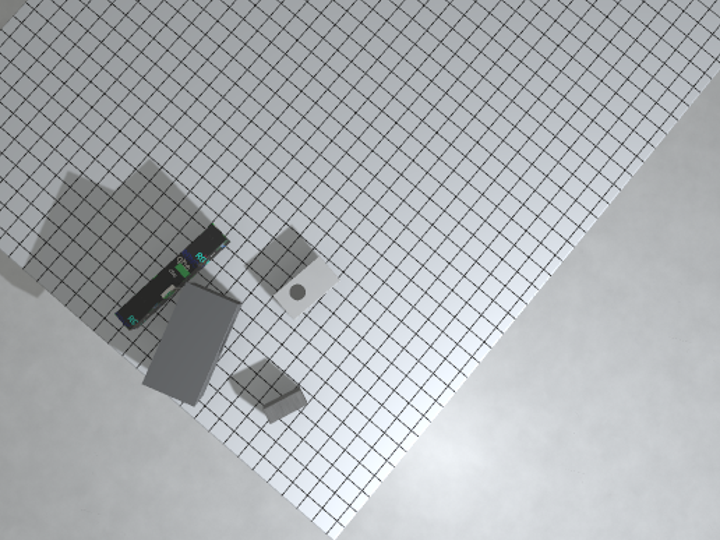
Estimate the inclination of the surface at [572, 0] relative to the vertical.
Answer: 90°
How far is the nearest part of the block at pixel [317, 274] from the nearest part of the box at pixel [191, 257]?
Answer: 9 cm
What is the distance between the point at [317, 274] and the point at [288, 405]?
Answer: 17 cm
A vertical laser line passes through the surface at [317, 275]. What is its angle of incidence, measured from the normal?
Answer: 0°
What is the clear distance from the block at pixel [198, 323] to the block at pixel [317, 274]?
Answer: 4 cm
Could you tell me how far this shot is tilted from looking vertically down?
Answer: 6°
